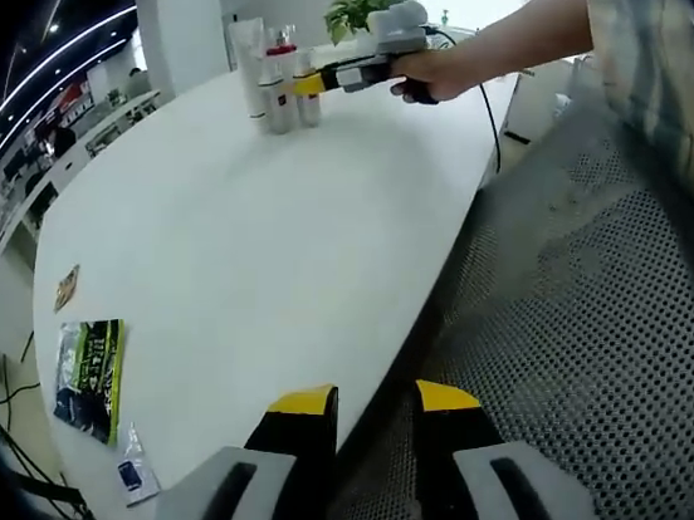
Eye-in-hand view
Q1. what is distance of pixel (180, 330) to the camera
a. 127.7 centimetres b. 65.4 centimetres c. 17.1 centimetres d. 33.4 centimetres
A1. c

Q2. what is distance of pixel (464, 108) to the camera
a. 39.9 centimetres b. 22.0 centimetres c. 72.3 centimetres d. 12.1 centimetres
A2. a

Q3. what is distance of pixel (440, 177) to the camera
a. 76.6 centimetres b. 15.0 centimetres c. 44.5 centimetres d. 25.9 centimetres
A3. d

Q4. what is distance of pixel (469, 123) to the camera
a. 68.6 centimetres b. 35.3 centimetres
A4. b

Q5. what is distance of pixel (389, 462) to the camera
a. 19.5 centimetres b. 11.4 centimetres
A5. b

